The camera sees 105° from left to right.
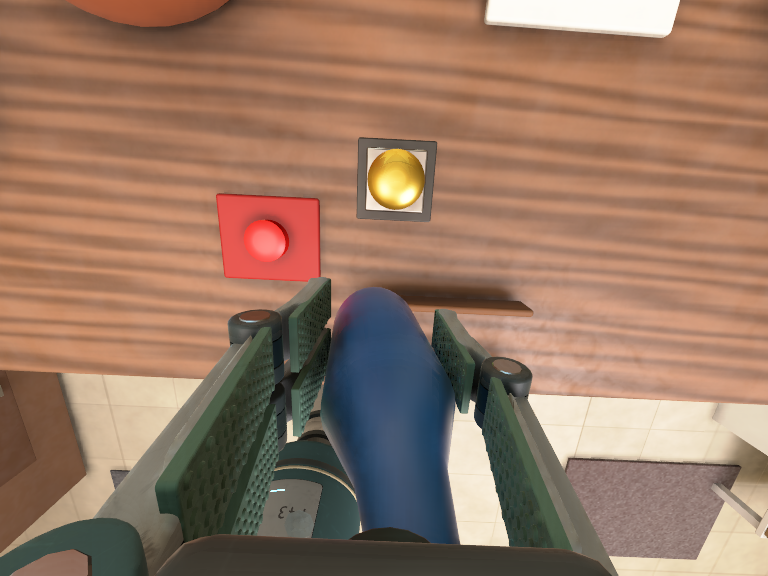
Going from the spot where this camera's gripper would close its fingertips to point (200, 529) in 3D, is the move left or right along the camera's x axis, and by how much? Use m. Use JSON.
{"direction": "left", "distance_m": 0.034}

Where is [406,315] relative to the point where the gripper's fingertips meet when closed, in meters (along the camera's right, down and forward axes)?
(0.015, -0.013, 0.010)

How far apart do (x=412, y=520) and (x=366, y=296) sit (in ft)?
0.465

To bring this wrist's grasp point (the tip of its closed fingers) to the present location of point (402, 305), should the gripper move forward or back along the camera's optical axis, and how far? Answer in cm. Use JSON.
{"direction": "forward", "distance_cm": 3.0}

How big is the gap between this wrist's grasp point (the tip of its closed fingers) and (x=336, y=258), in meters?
0.243

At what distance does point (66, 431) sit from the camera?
1.372 metres

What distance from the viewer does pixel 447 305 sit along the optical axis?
368 mm

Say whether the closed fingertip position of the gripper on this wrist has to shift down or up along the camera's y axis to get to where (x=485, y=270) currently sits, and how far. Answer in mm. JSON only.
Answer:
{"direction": "up", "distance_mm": 54}

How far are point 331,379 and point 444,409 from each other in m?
0.050

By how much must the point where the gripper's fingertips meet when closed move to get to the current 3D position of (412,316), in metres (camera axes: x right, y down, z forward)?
(0.020, -0.012, 0.021)

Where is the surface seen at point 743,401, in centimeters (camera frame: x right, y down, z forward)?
(55.5, 17.5, 45.6)

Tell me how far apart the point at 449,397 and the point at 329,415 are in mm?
52

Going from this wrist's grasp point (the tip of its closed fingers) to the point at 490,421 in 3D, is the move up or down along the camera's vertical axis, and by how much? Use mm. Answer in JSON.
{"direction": "down", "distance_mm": 20}

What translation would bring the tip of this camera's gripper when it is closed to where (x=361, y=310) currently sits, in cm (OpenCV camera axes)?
(-1.3, -1.6, 1.1)

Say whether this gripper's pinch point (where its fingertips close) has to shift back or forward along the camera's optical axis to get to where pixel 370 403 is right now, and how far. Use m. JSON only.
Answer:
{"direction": "back", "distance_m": 0.061}

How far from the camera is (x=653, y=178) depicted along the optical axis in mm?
367

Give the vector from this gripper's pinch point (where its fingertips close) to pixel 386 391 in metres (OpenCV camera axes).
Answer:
(0.002, 0.010, -0.059)

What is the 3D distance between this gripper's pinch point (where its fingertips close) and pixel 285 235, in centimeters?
25.4

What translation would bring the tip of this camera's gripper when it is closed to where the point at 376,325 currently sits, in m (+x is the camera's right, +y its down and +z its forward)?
(-0.003, -0.011, -0.016)

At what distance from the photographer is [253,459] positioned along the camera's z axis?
94mm
